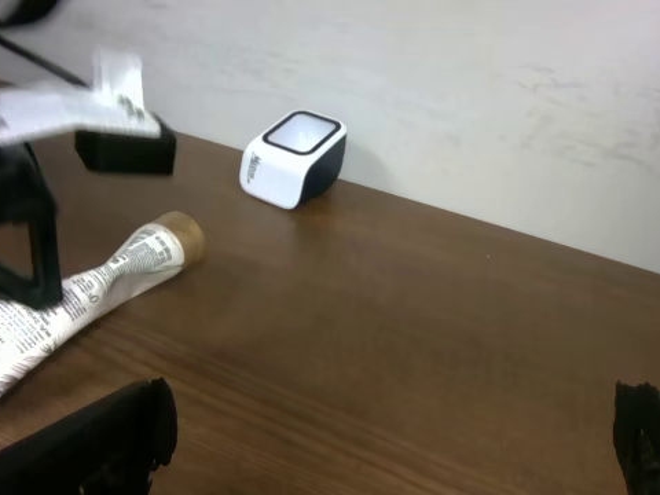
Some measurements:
1. Is the cream tube near (3, 336) on the gripper's right or left side?
From what I can see, left.
2. Need depth of the cream tube near (3, 336) from the camera. Round it.
About 27 cm from the camera.
